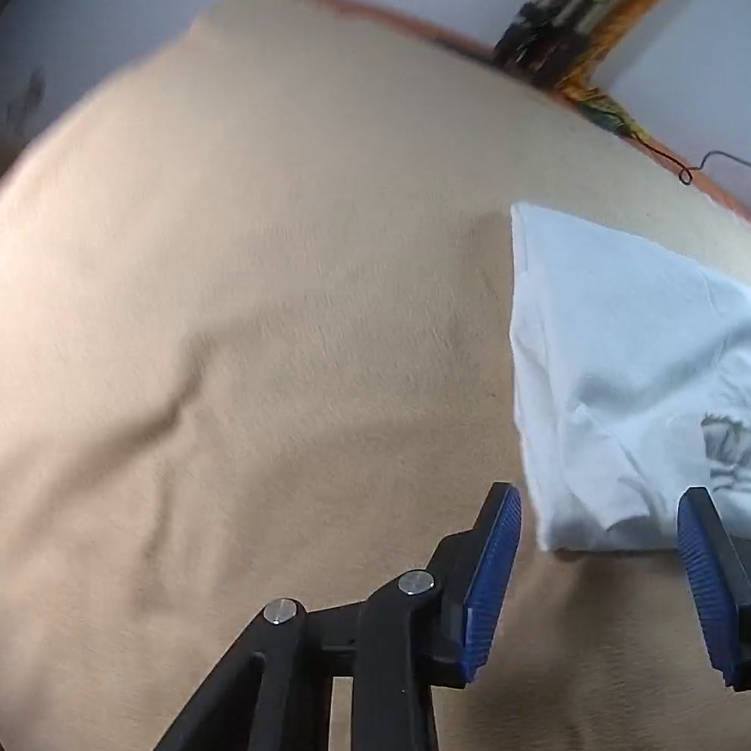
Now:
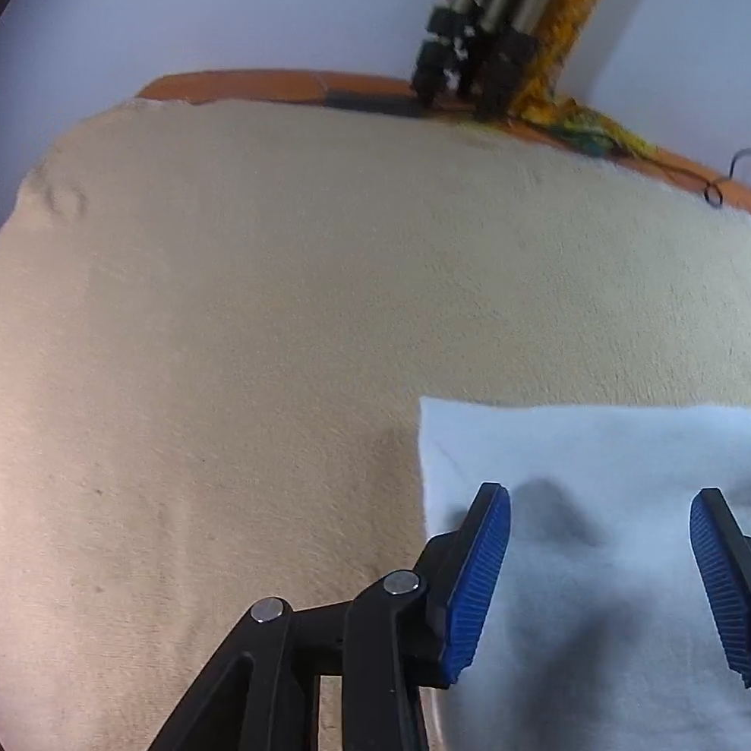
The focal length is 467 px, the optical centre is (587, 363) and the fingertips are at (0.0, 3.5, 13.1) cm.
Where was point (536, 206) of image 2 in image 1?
[572, 145]
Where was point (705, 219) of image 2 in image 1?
[678, 188]
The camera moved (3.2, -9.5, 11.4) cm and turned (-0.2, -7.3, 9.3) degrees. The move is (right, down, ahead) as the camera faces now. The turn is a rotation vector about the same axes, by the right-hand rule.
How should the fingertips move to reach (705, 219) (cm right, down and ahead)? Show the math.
Same point in image 1: (678, 188)
Lens distortion: too large to triangulate
Estimated depth: about 32.8 cm
Right of the camera: about 8.8 cm
Down from the camera: about -10.8 cm
From the fingertips = (right, down, depth) - fingertips = (8.8, -10.8, 32.8) - (0.0, 3.5, 13.1) = (8.8, -14.3, 19.7) cm
Between the fingers? no
